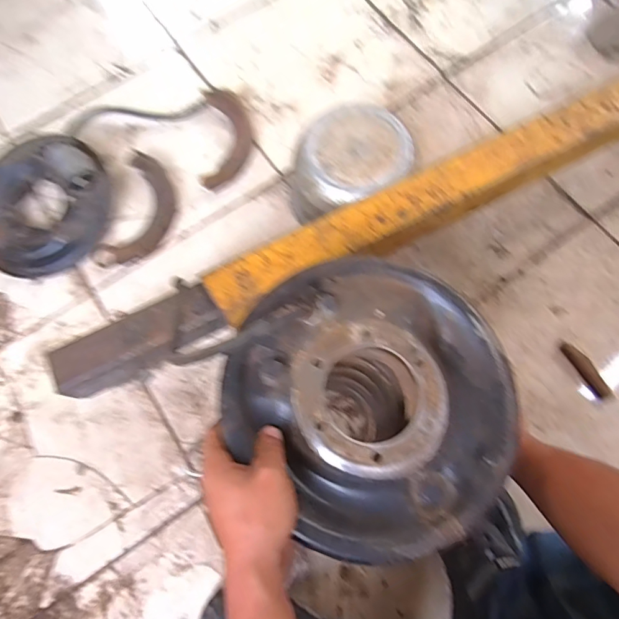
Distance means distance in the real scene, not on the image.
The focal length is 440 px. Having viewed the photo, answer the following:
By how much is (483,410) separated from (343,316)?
0.159m

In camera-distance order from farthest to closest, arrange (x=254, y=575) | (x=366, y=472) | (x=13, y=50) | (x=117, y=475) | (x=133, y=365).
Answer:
(x=13, y=50), (x=117, y=475), (x=133, y=365), (x=366, y=472), (x=254, y=575)

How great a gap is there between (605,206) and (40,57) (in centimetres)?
116.1

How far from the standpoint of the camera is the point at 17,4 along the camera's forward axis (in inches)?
38.99

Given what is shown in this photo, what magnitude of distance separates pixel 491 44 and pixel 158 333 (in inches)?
34.81

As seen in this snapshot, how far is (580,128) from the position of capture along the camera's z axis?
643 millimetres

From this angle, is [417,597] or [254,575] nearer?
[254,575]

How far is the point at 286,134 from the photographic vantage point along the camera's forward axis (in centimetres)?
86.0

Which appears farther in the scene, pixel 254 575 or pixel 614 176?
pixel 614 176

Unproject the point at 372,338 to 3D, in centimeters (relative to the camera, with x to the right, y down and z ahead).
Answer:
(6.1, 2.8, 42.8)

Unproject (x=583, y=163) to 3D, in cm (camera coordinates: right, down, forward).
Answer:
(51.0, -27.2, 81.7)

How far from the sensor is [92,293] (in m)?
0.778

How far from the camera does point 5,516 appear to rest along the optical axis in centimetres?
67.4

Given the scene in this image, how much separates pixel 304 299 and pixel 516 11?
35.91 inches

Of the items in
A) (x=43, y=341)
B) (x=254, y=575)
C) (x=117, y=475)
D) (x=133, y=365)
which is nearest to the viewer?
(x=254, y=575)

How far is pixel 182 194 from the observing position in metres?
0.818

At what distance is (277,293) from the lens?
42.6cm

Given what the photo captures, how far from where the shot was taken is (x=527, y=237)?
2.561 ft

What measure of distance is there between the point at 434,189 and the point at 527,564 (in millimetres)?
474

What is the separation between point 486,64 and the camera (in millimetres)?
896

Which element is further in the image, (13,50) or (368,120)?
(13,50)

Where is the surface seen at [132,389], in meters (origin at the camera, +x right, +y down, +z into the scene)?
(-0.291, 0.133, 0.724)

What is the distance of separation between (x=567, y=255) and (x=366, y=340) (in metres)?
0.538
